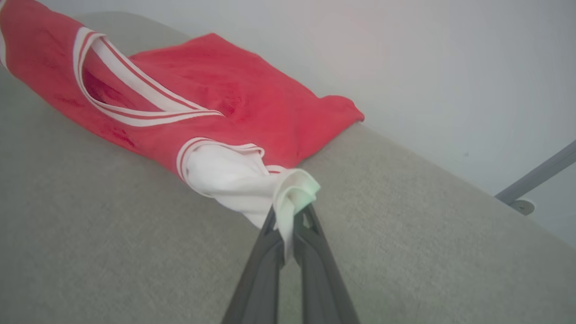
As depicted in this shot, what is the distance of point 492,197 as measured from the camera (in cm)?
30.2

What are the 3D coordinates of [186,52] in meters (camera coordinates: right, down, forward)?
(-0.176, -0.190, 0.383)

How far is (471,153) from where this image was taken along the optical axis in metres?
0.441

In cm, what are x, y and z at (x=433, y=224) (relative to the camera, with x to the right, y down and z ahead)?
(16.2, 7.0, 25.0)

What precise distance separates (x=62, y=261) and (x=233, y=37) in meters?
0.574

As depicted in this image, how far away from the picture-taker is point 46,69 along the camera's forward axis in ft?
0.723

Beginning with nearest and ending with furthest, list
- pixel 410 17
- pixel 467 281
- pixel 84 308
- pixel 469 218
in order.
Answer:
pixel 84 308
pixel 467 281
pixel 469 218
pixel 410 17

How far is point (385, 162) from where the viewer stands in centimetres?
30.5

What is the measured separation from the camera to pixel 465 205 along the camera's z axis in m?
0.281

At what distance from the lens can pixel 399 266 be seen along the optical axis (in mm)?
209

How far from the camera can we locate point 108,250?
0.602 ft

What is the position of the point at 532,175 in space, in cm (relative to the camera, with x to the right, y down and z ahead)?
(46.5, 2.5, 41.0)

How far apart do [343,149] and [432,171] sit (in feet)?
0.431

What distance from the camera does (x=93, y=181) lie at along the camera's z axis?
0.218 metres

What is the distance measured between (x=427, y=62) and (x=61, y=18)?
0.508 metres

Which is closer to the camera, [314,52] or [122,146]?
[122,146]

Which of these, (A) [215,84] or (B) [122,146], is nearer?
(B) [122,146]

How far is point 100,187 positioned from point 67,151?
7.1 cm

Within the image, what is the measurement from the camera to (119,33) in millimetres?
446

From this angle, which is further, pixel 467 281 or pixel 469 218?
pixel 469 218

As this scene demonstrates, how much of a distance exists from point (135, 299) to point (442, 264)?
0.274 metres

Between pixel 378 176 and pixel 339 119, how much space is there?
0.100 m

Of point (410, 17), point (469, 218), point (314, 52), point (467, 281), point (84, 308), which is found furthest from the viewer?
point (314, 52)
